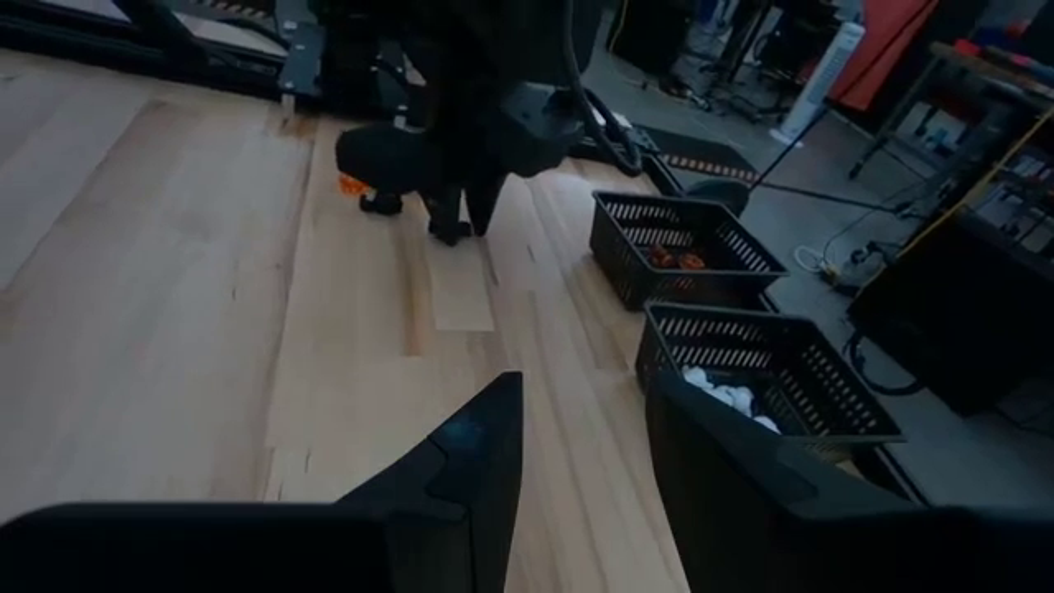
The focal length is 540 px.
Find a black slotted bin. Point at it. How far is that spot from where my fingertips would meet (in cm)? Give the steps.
Where the fingertips would meet: at (584, 389), depth ~ 10.9 cm
Black slotted bin: at (638, 221), depth ~ 50.3 cm
Forward = object depth - fingertip depth = 50.3 - 10.9 = 39.4 cm
Right of the fingertips ~ 8.9 cm
Down from the fingertips ~ -9.0 cm
Distance = sqrt(forward**2 + right**2 + down**2) = sqrt(39.4**2 + 8.9**2 + (-9.0)**2) = 41.4 cm
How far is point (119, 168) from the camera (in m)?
0.380
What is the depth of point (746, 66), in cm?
429.4
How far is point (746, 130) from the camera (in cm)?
398.2
